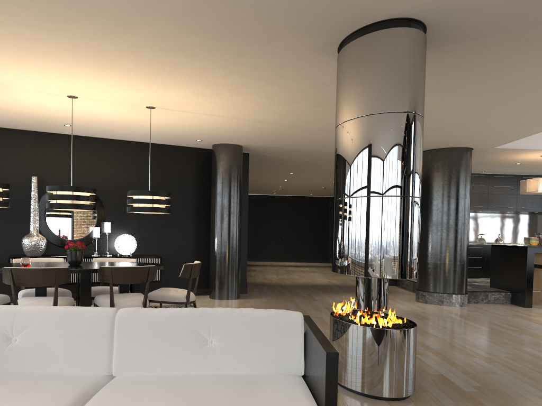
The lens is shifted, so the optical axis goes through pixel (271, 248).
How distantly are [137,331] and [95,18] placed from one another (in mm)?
2426

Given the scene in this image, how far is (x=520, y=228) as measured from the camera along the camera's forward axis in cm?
1196

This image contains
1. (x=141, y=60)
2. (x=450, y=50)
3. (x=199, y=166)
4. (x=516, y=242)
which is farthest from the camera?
(x=516, y=242)

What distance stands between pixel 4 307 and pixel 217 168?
19.9 ft

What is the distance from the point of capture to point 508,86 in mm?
4714

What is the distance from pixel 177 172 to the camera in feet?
27.7

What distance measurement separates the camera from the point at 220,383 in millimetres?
2155

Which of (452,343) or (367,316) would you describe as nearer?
(367,316)

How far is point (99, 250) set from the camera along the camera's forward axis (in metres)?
7.90

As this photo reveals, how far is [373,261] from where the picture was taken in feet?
11.1

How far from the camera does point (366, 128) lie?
3.42 m

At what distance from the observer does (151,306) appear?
7.25 metres

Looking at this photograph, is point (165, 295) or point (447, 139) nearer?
point (165, 295)

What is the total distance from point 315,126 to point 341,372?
4.05 m

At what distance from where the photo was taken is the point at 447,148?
317 inches

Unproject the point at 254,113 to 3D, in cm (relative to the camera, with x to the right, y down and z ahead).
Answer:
(-21, -173, 601)

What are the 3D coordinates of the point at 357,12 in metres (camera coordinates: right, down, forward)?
(0.59, -1.62, 3.22)

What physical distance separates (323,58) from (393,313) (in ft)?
7.45

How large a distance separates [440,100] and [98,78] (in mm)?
3697

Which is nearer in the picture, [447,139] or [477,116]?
[477,116]

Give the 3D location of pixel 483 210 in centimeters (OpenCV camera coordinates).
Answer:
(511, -89, 1123)

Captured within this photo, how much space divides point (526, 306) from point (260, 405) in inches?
302

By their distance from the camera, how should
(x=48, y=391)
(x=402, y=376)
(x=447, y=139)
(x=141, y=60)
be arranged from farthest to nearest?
(x=447, y=139) → (x=141, y=60) → (x=402, y=376) → (x=48, y=391)
